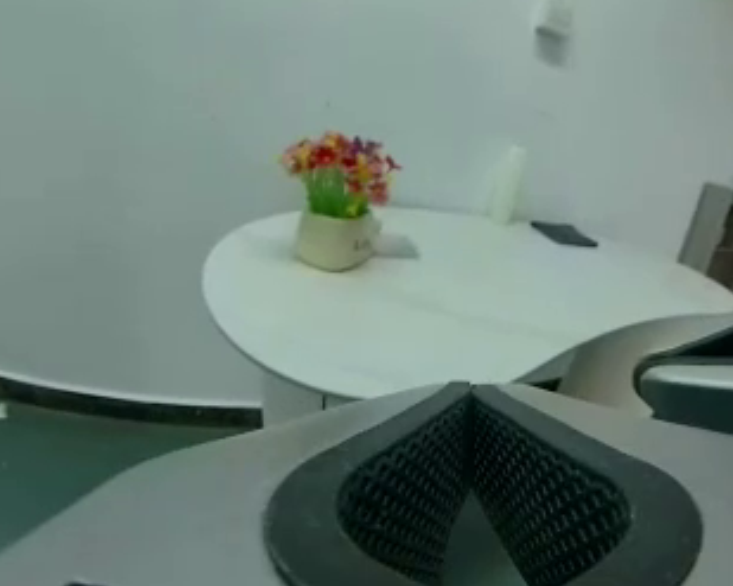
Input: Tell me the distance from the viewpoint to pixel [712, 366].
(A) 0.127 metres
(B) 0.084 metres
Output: (A) 0.127 metres
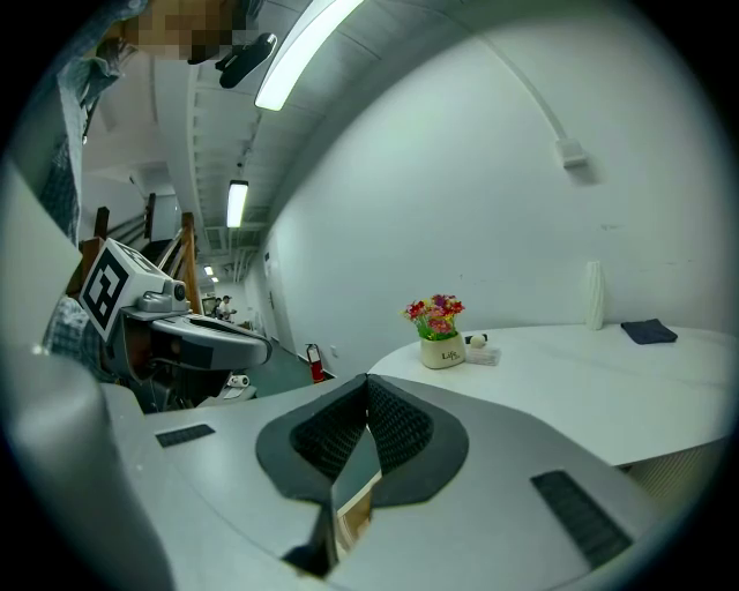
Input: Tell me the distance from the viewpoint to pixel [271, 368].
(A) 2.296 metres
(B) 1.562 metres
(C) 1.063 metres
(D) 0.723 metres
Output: (A) 2.296 metres
